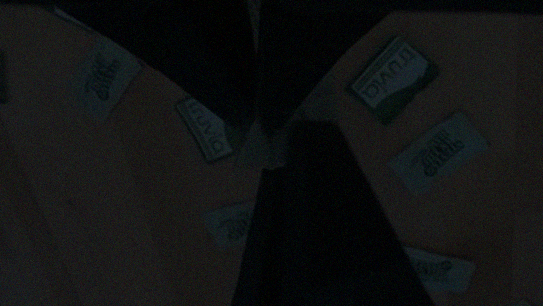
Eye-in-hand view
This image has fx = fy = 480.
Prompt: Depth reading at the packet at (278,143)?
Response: about 11.0cm

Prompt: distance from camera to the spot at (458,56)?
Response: about 29.0cm

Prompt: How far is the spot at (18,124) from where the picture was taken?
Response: about 38.7cm

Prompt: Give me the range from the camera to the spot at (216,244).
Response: about 38.7cm

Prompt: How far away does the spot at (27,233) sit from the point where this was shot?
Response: about 42.9cm

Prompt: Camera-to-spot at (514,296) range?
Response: about 34.0cm

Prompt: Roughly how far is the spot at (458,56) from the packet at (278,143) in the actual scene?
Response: about 22.1cm

